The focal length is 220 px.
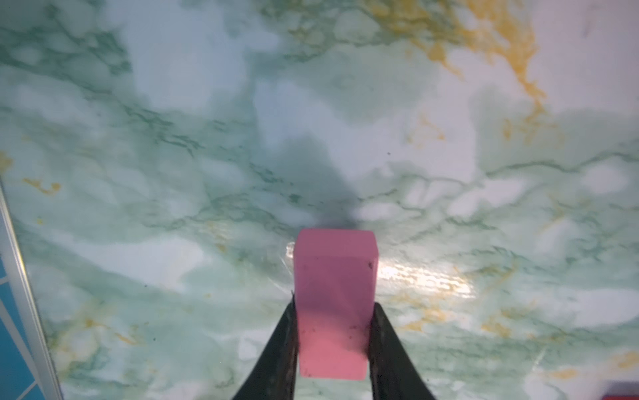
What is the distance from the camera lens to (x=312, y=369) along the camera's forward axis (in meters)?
0.090

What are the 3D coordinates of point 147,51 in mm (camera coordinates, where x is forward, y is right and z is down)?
(72, -59, -41)

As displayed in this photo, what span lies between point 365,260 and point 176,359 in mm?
123

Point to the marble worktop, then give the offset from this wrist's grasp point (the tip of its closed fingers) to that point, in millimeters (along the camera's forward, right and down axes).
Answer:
(155, 104), offset (-18, -61, -78)

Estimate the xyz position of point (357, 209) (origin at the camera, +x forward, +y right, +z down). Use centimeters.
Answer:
(9.0, 1.1, 0.8)

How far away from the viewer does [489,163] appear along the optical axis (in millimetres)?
85

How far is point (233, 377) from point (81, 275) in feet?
0.290

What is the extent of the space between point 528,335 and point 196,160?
175mm

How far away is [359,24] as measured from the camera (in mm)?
70

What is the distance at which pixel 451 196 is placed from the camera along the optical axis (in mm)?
89

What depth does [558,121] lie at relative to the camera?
80 millimetres

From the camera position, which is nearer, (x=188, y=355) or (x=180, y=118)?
(x=180, y=118)

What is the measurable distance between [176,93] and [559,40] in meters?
0.127

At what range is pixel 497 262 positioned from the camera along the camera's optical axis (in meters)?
0.100

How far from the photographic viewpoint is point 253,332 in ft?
0.370

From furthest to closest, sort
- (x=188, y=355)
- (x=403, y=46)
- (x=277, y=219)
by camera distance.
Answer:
(x=188, y=355) > (x=277, y=219) > (x=403, y=46)

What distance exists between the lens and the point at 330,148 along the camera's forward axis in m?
0.082

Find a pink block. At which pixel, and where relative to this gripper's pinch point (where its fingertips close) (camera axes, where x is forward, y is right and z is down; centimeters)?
[333,264], offset (-2.2, 0.1, -2.7)

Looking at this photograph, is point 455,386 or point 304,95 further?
point 455,386
